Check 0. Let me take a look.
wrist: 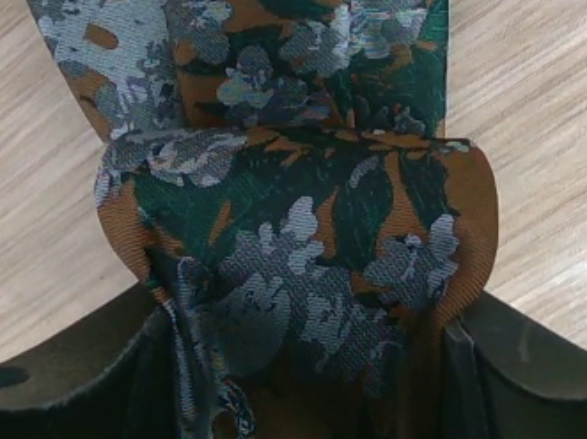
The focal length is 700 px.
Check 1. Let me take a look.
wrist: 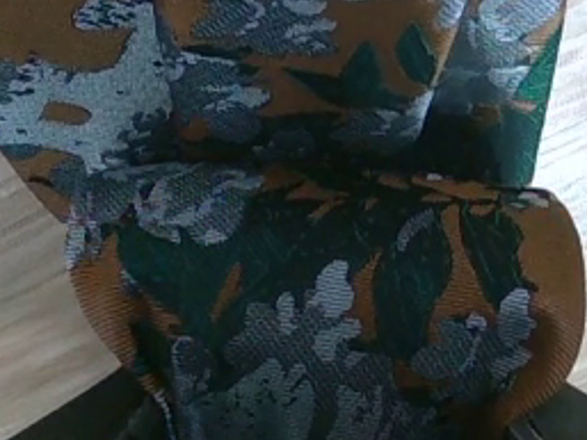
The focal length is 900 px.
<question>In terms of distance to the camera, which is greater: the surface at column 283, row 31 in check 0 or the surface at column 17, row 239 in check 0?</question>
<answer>The surface at column 17, row 239 in check 0 is the more distant one.</answer>
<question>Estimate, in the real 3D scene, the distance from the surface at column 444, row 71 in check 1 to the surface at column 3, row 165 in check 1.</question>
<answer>Just about 2.4 inches.</answer>
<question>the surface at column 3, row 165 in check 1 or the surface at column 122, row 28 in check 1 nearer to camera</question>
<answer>The surface at column 122, row 28 in check 1 is closest.</answer>
